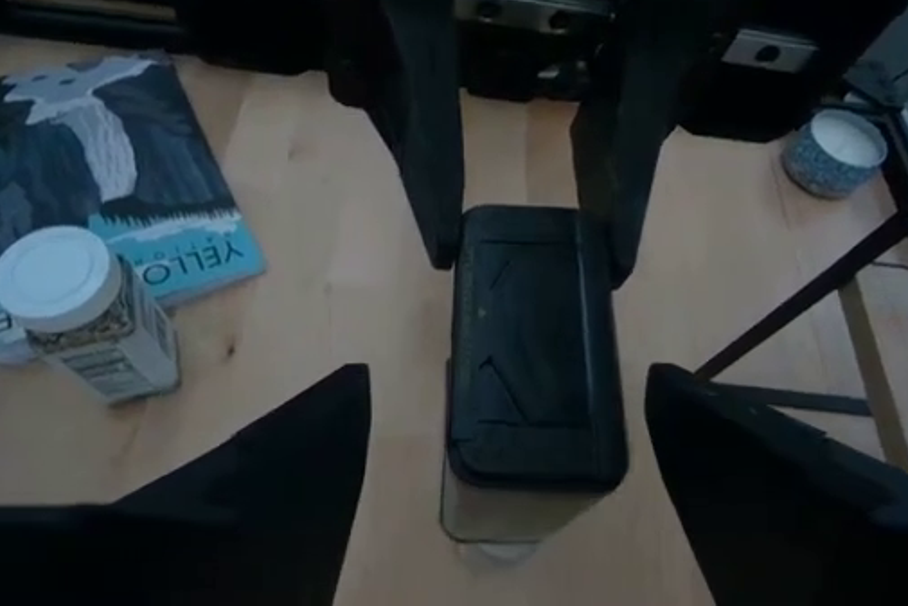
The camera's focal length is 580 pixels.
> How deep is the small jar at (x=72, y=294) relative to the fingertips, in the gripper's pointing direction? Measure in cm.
about 12.2 centimetres
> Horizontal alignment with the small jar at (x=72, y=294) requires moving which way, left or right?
left
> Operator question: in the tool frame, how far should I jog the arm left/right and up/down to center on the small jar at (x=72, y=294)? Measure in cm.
16.6 centimetres to the left and 3.1 centimetres down
